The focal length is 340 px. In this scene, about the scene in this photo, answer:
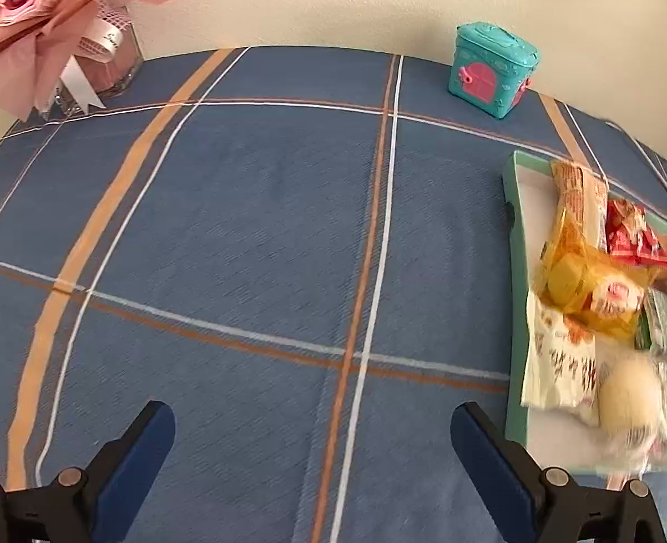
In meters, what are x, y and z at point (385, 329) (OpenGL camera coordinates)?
(0.031, -0.034, -0.198)

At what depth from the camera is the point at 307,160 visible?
0.26 metres

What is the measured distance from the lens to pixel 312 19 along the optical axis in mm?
350

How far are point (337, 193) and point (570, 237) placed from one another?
164 mm

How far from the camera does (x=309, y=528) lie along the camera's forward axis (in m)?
0.14

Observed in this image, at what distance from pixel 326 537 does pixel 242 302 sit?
14.7 centimetres

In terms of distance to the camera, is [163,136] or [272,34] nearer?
[163,136]

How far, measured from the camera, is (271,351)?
19.1cm

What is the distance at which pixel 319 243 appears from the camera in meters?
0.23

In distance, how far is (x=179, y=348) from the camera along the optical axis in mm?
190

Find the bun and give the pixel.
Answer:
(631,400)

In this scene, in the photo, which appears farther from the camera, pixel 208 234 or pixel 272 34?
pixel 272 34

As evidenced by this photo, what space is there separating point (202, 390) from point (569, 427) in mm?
232

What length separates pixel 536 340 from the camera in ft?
0.55

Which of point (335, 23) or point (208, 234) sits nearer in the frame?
point (208, 234)

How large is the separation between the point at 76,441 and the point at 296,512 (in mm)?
150

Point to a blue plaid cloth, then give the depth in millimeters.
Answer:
(227, 260), 220 millimeters

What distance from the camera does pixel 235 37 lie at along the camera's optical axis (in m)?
0.38

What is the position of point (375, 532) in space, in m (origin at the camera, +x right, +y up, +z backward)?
(0.025, -0.136, -0.140)

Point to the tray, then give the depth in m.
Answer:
[515, 284], 0.206 m

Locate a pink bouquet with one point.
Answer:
(40,10)
